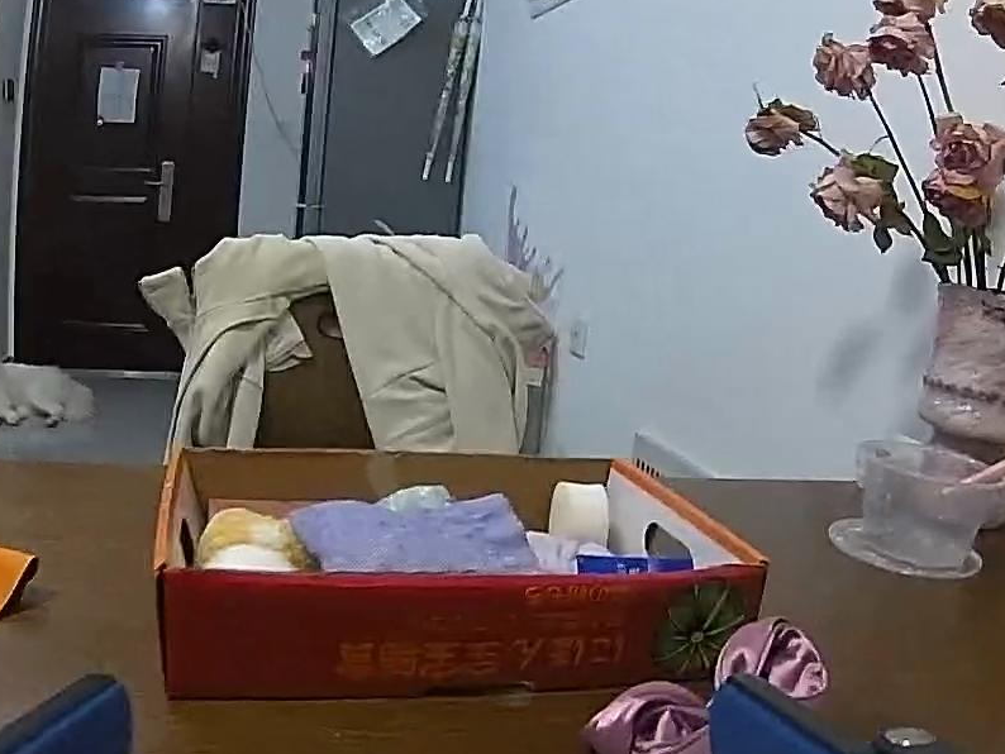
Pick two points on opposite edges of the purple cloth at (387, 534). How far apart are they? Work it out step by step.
Real size ≈ 13.8 cm
Edge pixels: (298, 534), (525, 534)
Apparent size = 525 − 298 = 227 px
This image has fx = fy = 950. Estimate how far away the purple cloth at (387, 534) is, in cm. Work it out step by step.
Depth = focal length × real size / apparent size = 950 × 13.8 / 227 = 57.8 cm
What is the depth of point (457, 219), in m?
3.284
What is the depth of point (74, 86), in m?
4.429
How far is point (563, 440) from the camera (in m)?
2.279
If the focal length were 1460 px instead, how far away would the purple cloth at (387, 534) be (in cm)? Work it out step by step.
Depth = focal length × real size / apparent size = 1460 × 13.8 / 227 = 88.8 cm
